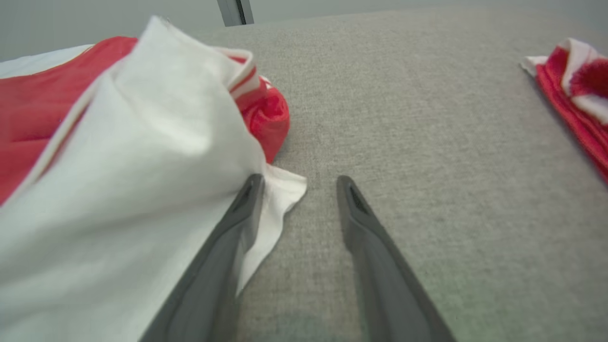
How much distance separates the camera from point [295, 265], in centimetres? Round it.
approximately 8 cm
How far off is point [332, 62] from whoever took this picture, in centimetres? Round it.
approximately 16 cm
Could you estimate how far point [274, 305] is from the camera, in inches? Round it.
approximately 3 in
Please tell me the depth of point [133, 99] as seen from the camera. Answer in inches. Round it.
approximately 3 in
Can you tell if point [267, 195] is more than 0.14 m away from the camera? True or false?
false
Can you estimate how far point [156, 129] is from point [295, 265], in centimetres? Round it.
approximately 6 cm
